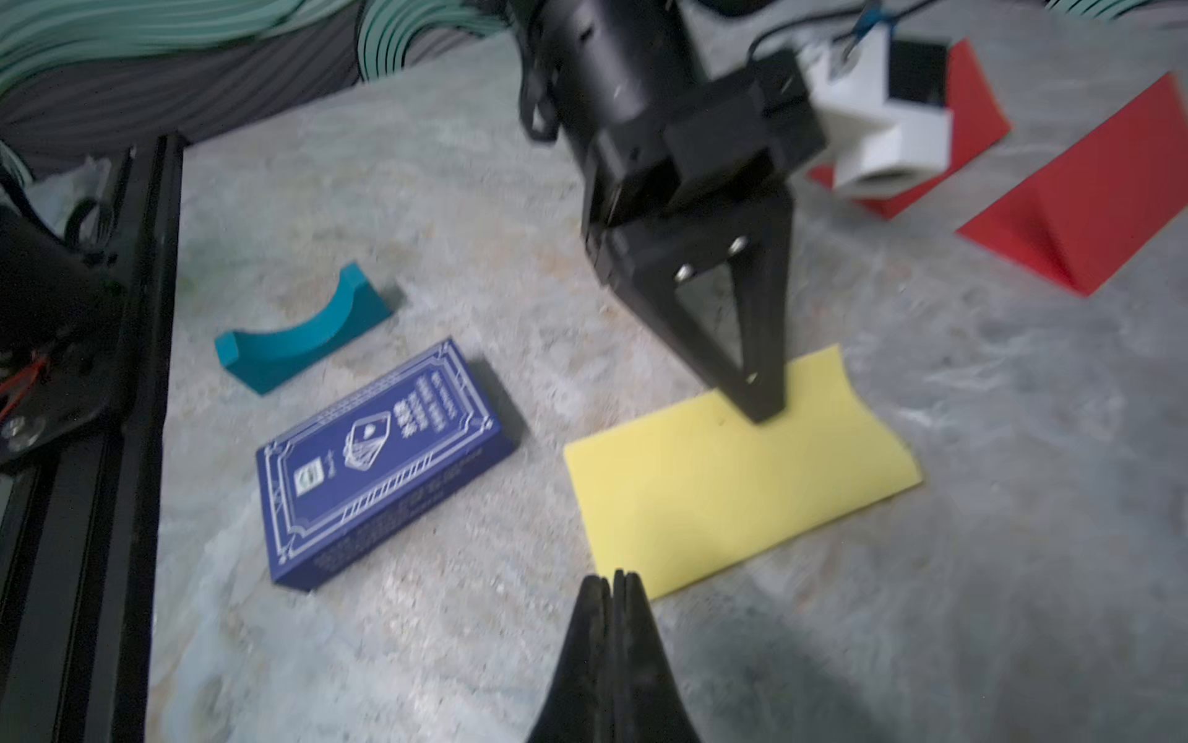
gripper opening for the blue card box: 61 millimeters
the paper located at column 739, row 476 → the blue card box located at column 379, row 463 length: 139 millimeters
